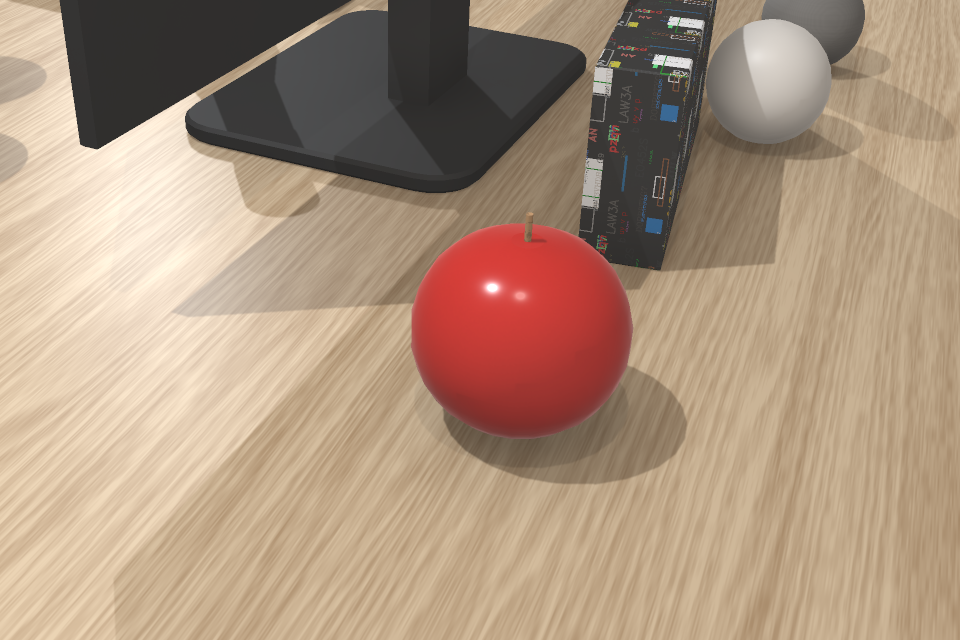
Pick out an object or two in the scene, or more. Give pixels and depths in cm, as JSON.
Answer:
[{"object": "ball", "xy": [768, 81], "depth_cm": 63.2}]

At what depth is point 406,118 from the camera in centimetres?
66.0

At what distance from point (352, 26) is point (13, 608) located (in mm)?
504

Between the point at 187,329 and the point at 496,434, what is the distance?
14.6 cm

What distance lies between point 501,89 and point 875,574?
394 millimetres

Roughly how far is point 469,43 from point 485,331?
405 mm

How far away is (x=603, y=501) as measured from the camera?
1.362 ft

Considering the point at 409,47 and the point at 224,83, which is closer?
the point at 409,47

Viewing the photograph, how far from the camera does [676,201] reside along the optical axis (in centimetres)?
58.9

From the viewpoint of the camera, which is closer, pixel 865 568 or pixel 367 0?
pixel 865 568

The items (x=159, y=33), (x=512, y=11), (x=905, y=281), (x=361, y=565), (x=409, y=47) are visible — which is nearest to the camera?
(x=361, y=565)

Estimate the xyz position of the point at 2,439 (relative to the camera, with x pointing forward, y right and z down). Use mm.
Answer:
(429, -168, 42)

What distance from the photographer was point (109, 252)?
0.544m

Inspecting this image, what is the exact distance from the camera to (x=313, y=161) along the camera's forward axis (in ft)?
2.037

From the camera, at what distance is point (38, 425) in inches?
17.20

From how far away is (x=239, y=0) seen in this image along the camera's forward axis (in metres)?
0.521

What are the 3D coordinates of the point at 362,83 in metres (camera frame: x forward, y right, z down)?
(0.700, -0.068, -0.136)

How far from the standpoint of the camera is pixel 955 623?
14.73 inches
